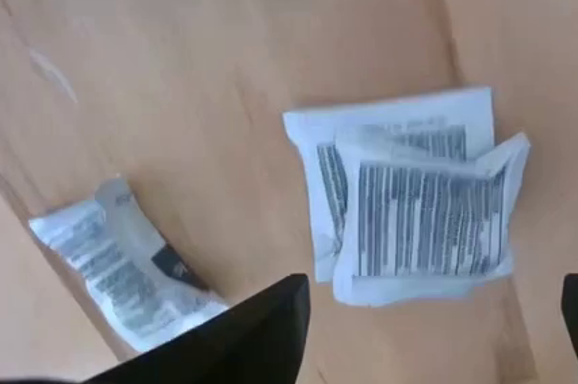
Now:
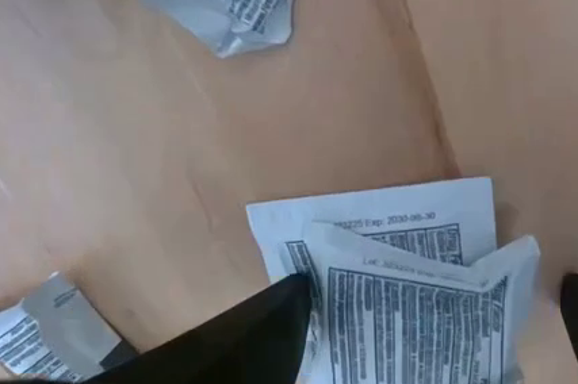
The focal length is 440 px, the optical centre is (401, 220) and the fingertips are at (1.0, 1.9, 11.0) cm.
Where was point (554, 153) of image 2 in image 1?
[543, 67]
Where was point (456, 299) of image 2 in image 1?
[465, 187]
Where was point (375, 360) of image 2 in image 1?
[396, 246]
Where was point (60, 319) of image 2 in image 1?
[121, 217]
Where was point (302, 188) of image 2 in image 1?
[333, 98]
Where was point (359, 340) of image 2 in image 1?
[384, 228]
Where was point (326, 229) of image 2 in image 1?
[356, 131]
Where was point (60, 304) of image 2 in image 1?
[120, 204]
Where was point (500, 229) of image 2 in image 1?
[497, 130]
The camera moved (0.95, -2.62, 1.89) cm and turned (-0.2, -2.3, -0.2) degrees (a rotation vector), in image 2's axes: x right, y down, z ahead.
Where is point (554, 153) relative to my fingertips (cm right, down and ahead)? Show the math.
In image 1: (543, 67)
Lens distortion: small
Corrected for the turn = (543, 67) rotated by (0.2, 2.3, 0.2) degrees = (564, 64)
Shift in y = 64 - 153 = -89 px
Pixels from centre = 64 - 220 = -156 px
Depth = (focal length * move down - pixels from centre * move ahead) / shift = (440 * (-2.62) - (-156) * 1.89) / (-89) = (-1152.8 - (-294.84)) / (-89) = -857.96 / (-89) = 9.6 cm
Right of the camera = (x - centre x) * depth / focal length = (554 - 401) * 9.6 / 440 = 3.3 cm
Down from the camera = (y - centre y) * depth / focal length = (153 - 220) * 9.6 / 440 = -1.5 cm
From the fingertips = (right, down, depth) - fingertips = (3.3, -1.5, 9.6) - (1.0, 1.9, 11.0) = (2.3, -3.4, -1.4) cm
If I closed now, would that point be between the fingertips? no
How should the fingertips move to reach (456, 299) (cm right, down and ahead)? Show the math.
In image 1: (465, 187)
Lens distortion: small
Corrected for the turn = (465, 187) rotated by (0.2, 2.3, 0.2) degrees = (483, 185)
Shift in y = 185 - 299 = -114 px
Pixels from centre = 185 - 220 = -35 px
Depth = (focal length * move down - pixels from centre * move ahead) / shift = (440 * (-2.62) - (-35) * 1.89) / (-114) = (-1152.8 - (-66.15)) / (-114) = -1086.65 / (-114) = 9.5 cm
Right of the camera = (x - centre x) * depth / focal length = (456 - 401) * 9.5 / 440 = 1.2 cm
Down from the camera = (y - centre y) * depth / focal length = (299 - 220) * 9.5 / 440 = 1.7 cm
From the fingertips = (right, down, depth) - fingertips = (1.2, 1.7, 9.5) - (1.0, 1.9, 11.0) = (0.2, -0.2, -1.5) cm
If I closed now, would that point be between the fingertips? yes
